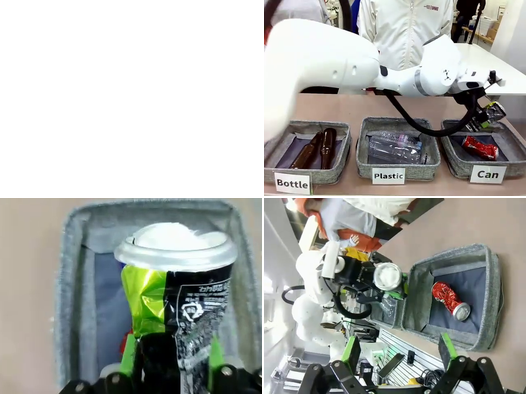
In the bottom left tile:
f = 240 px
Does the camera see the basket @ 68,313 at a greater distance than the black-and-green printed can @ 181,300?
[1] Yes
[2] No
1
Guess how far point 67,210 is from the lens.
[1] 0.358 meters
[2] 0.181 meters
1
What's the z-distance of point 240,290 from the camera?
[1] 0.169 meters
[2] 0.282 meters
2
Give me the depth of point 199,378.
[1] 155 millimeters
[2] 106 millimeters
2
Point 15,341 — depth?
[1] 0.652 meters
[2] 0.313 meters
2
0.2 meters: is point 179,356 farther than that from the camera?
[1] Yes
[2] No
2
